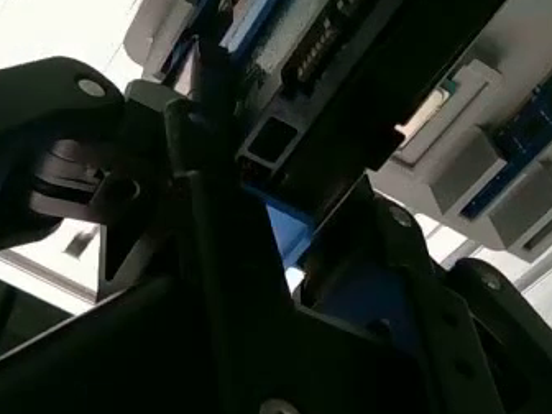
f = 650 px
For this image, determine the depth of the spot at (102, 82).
Somewhere near 0.111m.
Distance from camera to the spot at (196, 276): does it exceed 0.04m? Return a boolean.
True
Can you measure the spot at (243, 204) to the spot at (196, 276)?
Best guess: 0.018m.
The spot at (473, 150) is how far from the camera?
That's 0.280m.
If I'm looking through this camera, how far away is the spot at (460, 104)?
Looks like 0.266m.
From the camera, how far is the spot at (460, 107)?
I'd estimate 0.267m.
